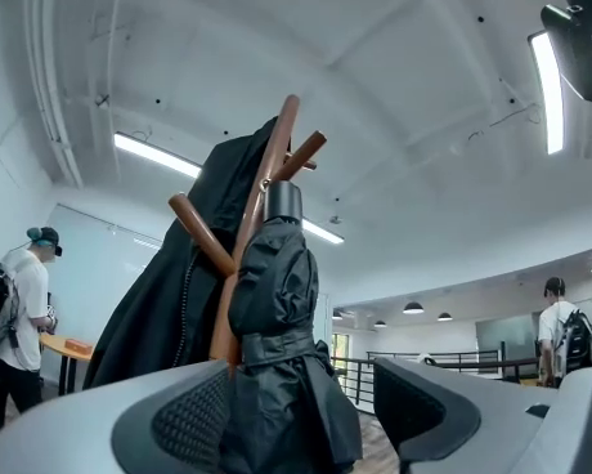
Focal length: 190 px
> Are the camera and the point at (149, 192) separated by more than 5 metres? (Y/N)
N
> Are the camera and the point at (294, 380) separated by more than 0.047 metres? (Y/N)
Y
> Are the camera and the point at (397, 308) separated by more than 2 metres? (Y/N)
Y
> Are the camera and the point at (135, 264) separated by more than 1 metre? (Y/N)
Y
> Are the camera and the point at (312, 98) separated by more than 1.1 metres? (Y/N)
Y
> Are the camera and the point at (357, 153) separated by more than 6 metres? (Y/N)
N
